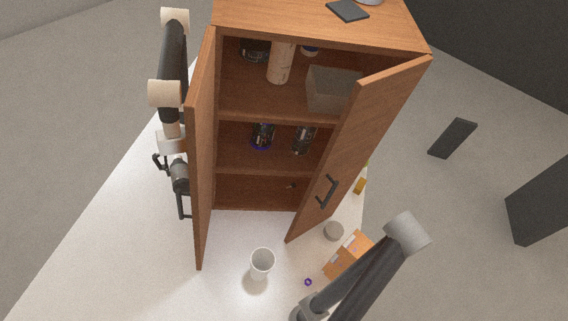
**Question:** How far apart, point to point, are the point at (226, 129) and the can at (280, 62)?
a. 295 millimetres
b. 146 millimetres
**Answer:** a. 295 millimetres

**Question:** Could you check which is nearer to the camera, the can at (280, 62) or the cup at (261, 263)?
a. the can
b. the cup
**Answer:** a. the can

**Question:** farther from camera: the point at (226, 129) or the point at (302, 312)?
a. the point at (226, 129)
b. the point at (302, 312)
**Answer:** a. the point at (226, 129)

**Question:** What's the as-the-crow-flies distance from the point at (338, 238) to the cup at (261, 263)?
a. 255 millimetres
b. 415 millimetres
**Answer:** a. 255 millimetres

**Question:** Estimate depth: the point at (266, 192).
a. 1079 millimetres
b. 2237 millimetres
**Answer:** a. 1079 millimetres

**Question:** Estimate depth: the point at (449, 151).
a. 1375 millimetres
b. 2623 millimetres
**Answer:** b. 2623 millimetres

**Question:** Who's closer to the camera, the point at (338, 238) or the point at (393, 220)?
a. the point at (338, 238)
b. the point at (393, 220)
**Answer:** b. the point at (393, 220)

